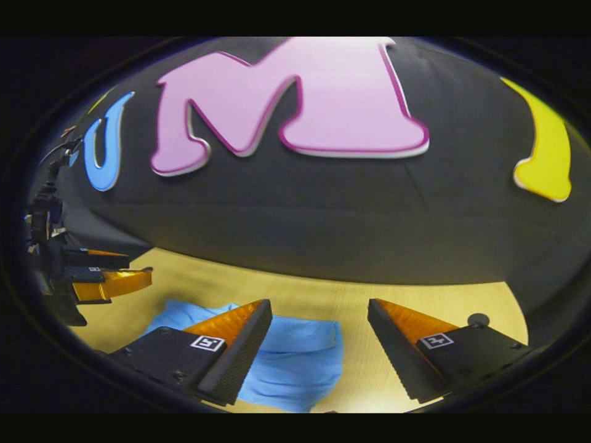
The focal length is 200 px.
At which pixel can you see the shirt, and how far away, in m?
(297, 363), 0.227 m

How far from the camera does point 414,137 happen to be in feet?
0.551

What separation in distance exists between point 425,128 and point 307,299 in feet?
1.270

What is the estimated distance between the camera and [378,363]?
0.677ft

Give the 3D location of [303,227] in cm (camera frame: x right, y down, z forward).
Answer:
(1.3, 1.1, 30.3)

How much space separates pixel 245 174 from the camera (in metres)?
0.268

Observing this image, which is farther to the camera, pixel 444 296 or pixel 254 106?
pixel 444 296

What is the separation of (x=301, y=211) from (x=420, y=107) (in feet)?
0.726

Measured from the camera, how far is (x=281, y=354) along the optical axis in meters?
0.245

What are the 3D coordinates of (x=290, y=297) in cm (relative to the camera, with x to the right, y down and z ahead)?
(-1.3, 18.0, 38.5)

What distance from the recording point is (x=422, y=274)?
1.040ft

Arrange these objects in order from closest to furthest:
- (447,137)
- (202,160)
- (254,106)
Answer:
(447,137) < (254,106) < (202,160)

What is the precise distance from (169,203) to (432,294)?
23.87 inches

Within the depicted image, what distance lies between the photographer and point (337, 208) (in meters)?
0.263

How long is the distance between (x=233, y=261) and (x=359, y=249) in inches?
11.76

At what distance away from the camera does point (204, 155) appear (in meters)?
0.262

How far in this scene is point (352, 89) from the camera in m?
0.157

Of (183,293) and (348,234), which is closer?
(348,234)
